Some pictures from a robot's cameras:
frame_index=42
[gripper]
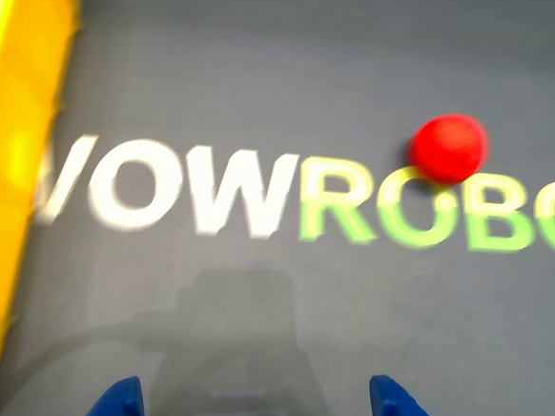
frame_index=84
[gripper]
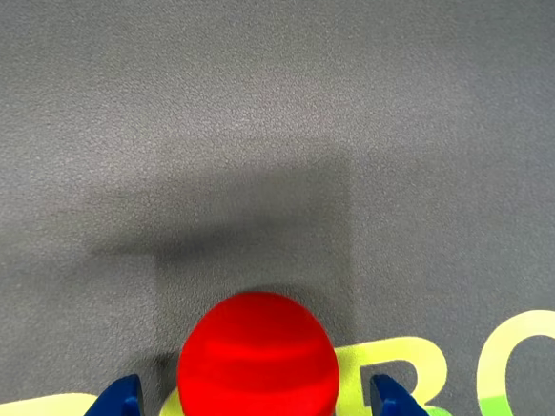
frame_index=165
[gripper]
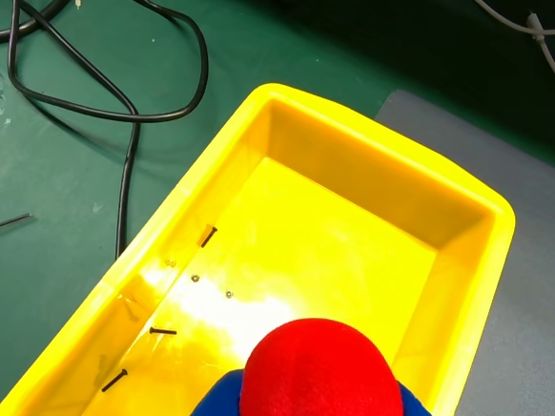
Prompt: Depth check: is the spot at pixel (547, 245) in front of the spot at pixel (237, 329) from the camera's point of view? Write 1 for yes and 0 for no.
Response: 0

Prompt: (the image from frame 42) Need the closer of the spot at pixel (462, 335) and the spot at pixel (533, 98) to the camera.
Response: spot at pixel (462, 335)

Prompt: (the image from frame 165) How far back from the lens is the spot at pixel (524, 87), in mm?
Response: 259

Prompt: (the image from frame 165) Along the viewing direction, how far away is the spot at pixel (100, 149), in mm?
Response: 214

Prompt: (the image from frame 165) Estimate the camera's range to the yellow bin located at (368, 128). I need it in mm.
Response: 169

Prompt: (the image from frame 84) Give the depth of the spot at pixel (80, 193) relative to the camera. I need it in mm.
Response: 94

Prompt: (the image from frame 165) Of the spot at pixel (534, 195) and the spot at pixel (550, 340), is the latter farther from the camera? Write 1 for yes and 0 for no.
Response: 0

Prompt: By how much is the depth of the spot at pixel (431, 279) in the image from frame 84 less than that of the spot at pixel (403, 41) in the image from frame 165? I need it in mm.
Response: 165

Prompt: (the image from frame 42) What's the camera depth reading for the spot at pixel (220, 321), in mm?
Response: 146

